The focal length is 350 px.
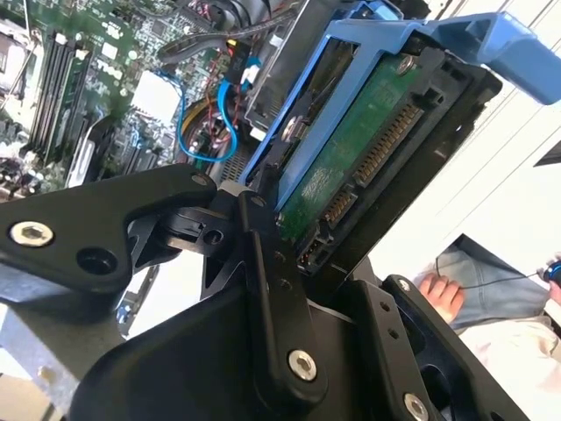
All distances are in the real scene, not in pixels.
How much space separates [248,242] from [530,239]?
28.50 inches

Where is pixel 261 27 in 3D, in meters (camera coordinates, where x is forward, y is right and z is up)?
(0.244, -0.013, 0.128)

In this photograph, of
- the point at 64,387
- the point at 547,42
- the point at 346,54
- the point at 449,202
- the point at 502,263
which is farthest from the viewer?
the point at 502,263

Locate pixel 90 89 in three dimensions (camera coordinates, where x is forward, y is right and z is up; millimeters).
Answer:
(376, -206, 131)

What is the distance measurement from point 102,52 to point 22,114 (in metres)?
0.126

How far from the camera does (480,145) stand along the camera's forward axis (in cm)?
43.0

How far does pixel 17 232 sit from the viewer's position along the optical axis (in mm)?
63

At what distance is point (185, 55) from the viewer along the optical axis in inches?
8.03

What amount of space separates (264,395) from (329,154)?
7.8cm

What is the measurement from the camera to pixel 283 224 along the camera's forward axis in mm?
126

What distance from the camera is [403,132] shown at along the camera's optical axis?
9.2 centimetres

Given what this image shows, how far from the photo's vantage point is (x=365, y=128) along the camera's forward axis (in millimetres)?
102

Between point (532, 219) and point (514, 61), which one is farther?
point (532, 219)

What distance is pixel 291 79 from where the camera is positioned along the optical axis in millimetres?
245

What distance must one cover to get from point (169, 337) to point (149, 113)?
368 millimetres

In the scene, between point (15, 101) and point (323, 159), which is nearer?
point (323, 159)

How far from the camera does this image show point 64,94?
14.11 inches

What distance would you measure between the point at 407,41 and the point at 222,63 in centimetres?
30.2

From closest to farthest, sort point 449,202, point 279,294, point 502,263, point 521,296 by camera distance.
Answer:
point 279,294 < point 449,202 < point 502,263 < point 521,296

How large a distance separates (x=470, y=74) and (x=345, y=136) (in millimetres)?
39

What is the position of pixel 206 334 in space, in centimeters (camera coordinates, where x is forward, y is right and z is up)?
(7.0, -1.5, -2.5)

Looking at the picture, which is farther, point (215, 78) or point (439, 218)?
point (439, 218)

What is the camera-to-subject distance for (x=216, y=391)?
0.200 ft
